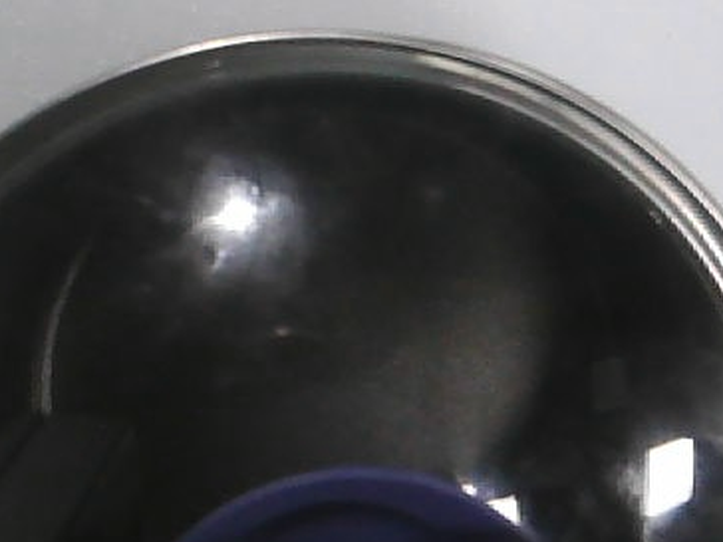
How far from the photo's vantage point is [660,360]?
0.22 m

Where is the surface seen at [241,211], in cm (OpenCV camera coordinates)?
(-2.8, -1.4, 23.8)

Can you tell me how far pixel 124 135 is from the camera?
0.16 metres

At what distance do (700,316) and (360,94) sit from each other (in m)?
0.07

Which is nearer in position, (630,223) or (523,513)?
(630,223)

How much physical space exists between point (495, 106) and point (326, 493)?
0.232ft

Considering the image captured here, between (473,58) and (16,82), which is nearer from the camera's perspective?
(473,58)

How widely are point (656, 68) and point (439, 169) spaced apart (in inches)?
2.52

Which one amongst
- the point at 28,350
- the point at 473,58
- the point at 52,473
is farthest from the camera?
the point at 28,350

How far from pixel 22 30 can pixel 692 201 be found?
0.16 m

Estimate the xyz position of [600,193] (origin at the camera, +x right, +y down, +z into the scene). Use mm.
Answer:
(41, -13, 167)

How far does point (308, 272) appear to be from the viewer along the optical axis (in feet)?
0.80

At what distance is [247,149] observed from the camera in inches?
9.10

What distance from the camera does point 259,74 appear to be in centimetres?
15.0

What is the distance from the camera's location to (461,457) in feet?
0.82

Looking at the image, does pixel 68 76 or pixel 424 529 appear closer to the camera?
pixel 424 529

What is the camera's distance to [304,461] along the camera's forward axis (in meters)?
0.25

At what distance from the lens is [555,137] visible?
0.519 feet

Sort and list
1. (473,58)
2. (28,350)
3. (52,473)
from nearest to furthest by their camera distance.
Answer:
(52,473) < (473,58) < (28,350)

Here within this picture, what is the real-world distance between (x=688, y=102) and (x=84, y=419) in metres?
0.19

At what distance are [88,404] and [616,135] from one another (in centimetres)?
15.2

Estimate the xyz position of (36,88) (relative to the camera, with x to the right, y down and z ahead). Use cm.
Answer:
(-7.5, -4.3, 23.9)

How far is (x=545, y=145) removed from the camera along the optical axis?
163mm
